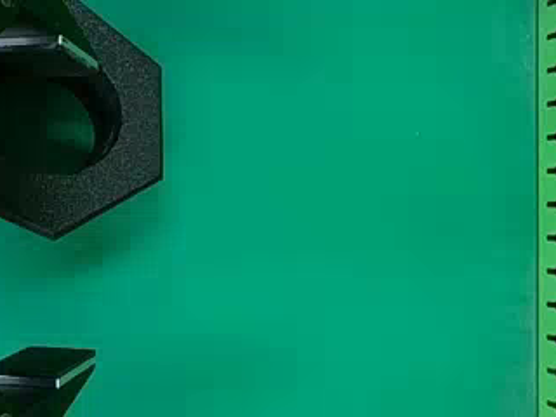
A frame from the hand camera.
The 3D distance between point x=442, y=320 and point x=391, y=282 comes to 4.0 inches.
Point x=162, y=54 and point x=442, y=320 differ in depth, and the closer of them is point x=162, y=54.
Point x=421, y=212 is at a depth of 21.0 inches.
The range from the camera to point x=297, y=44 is 19.6 inches.
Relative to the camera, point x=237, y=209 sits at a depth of 19.1 inches.
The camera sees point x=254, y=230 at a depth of 19.2 inches.
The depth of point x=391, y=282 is 20.7 inches.
